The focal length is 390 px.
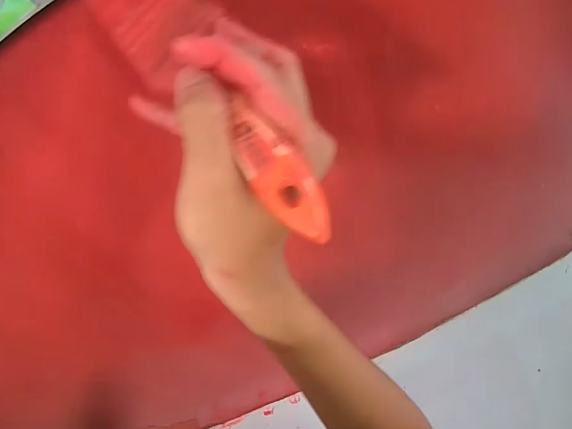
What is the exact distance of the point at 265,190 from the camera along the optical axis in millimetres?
169

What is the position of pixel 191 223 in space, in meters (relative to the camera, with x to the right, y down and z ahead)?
(-0.043, 0.004, 0.176)

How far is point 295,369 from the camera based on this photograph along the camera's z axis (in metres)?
0.23

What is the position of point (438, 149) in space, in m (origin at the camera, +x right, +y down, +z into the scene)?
(0.147, -0.066, 0.359)

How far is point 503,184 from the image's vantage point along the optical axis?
0.45m

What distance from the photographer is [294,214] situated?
16.6 cm

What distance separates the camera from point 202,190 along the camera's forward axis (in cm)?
16.9

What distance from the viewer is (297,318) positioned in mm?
214

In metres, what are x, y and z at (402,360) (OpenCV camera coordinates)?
(0.231, 0.281, 0.708)

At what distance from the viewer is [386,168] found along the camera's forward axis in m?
0.35

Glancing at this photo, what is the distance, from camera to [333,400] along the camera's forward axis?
23.7cm

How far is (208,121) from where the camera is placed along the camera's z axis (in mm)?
164
